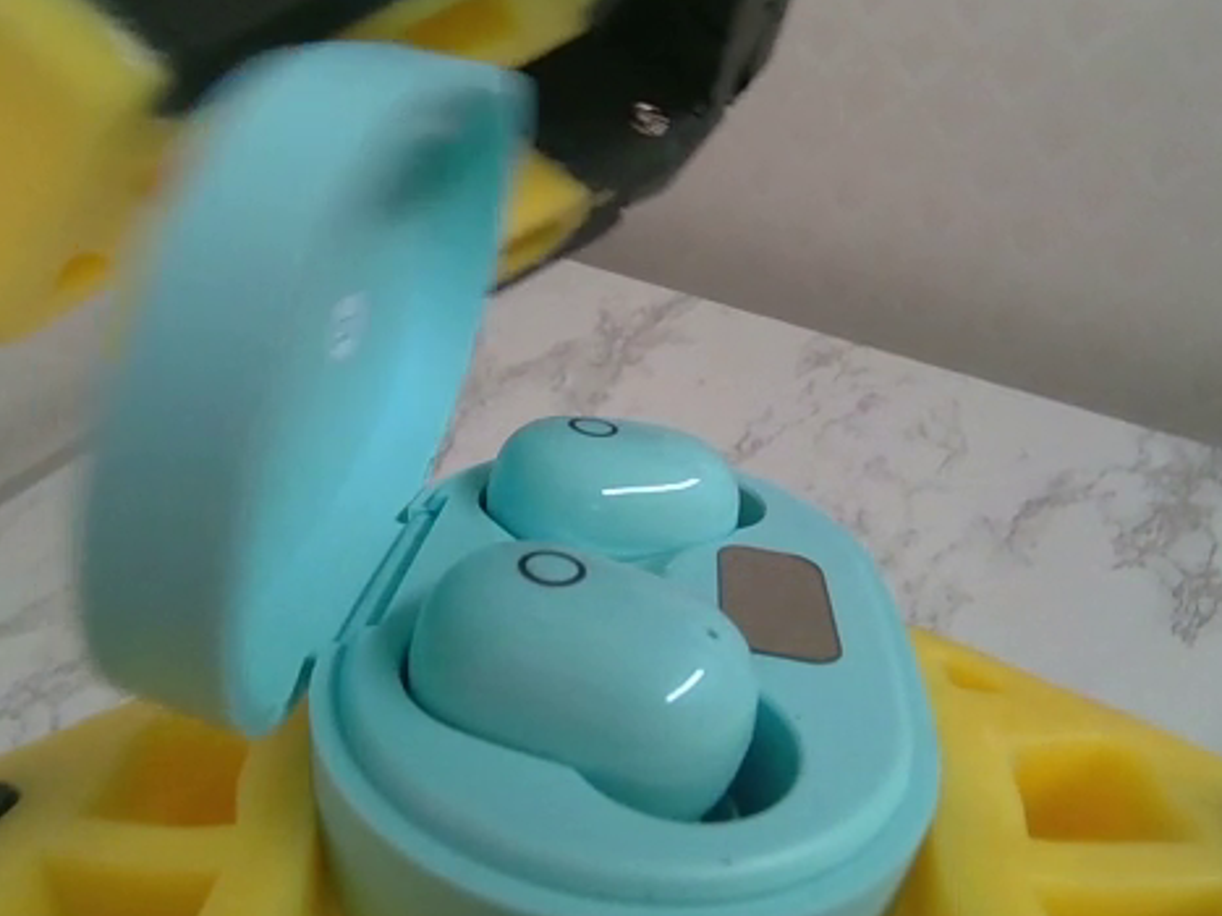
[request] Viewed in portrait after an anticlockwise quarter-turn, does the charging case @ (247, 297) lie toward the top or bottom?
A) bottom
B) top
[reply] A) bottom
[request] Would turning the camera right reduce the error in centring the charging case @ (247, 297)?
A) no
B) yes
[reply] A) no
